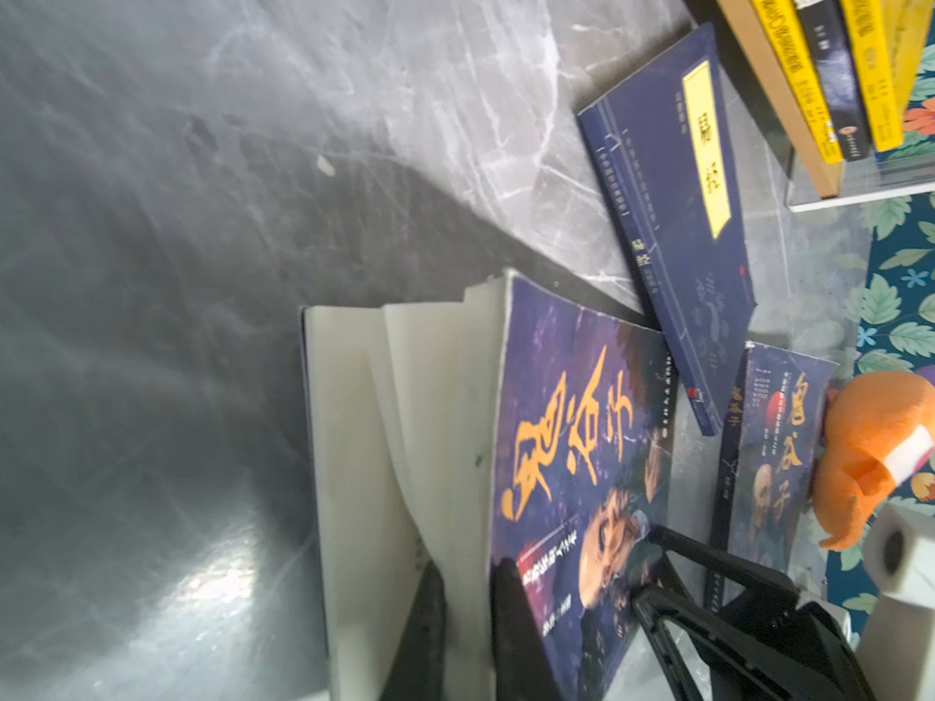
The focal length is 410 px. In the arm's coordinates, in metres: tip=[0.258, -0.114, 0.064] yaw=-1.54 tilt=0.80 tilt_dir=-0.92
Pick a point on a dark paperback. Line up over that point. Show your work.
Dark paperback: pixel (777, 400)
Going straight down, the gripper lands at: (361, 509)
Gap right in the picture ≈ 0.365 m
Gap up in the picture ≈ -0.002 m
Picture right, in the arm's axes = (cos(yaw), sin(yaw)) = (cos(-1.54), sin(-1.54)) = (0.031, -1.000)
Picture up, in the arm's axes = (-sin(yaw), cos(yaw)) = (1.000, 0.031)
Move = gap right × picture right + gap up × picture up = 0.365 × (0.031, -1.000) + (-0.002) × (1.000, 0.031) = (0.009, -0.365) m
Goal = tip + move = (0.258, -0.114) + (0.009, -0.365) = (0.267, -0.479) m
Distance to move = √(0.009² + (-0.365)²) = 0.365 m
Lined up to begin with (within 0.02 m)? 0.365 ≥ 0.02, so no
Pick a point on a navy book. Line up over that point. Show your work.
Navy book: pixel (653, 127)
Going straight down, the gripper lands at: (361, 509)
Gap right in the picture ≈ 0.148 m
Gap up in the picture ≈ 0.150 m
Picture right, in the arm's axes = (cos(yaw), sin(yaw)) = (cos(-1.54), sin(-1.54)) = (0.031, -1.000)
Picture up, in the arm's axes = (-sin(yaw), cos(yaw)) = (1.000, 0.031)
Move = gap right × picture right + gap up × picture up = 0.148 × (0.031, -1.000) + 0.150 × (1.000, 0.031) = (0.155, -0.143) m
Goal = tip + move = (0.258, -0.114) + (0.155, -0.143) = (0.413, -0.257) m
Distance to move = √(0.155² + (-0.143)²) = 0.211 m
Lined up to begin with (within 0.02 m)? 0.211 ≥ 0.02, so no
